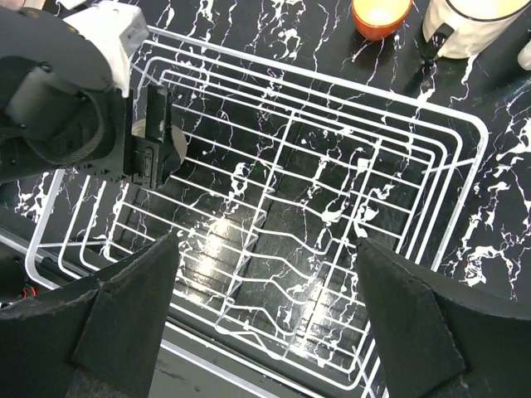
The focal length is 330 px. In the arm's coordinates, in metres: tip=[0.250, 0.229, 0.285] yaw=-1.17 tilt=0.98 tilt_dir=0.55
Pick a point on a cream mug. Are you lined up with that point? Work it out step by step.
Cream mug: pixel (460, 28)
Where the gripper would land, going straight down: (313, 236)
Gap right in the image ≈ 0.157 m
Gap up in the image ≈ 0.210 m
Image right, in the arm's axes = (cos(yaw), sin(yaw)) = (cos(-1.17), sin(-1.17)) = (0.390, -0.921)
Image up, in the arm's axes = (-sin(yaw), cos(yaw)) = (0.921, 0.390)
Move = gap right · image right + gap up · image up = 0.157 · (0.390, -0.921) + 0.210 · (0.921, 0.390) = (0.255, -0.063) m
New position = tip + move = (0.250, 0.229) + (0.255, -0.063) = (0.505, 0.166) m
Distance to move = √(0.255² + (-0.063)²) = 0.263 m
Lined up (within 0.02 m)? 0.263 ≥ 0.02, so no
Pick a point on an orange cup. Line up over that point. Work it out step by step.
Orange cup: pixel (377, 16)
Where the gripper would land, going straight down: (313, 236)
Gap right in the image ≈ 0.080 m
Gap up in the image ≈ 0.242 m
Image right, in the arm's axes = (cos(yaw), sin(yaw)) = (cos(-1.17), sin(-1.17)) = (0.390, -0.921)
Image up, in the arm's axes = (-sin(yaw), cos(yaw)) = (0.921, 0.390)
Move = gap right · image right + gap up · image up = 0.080 · (0.390, -0.921) + 0.242 · (0.921, 0.390) = (0.254, 0.021) m
New position = tip + move = (0.250, 0.229) + (0.254, 0.021) = (0.504, 0.250) m
Distance to move = √(0.254² + 0.021²) = 0.255 m
Lined up already (within 0.02 m)? 0.255 ≥ 0.02, so no
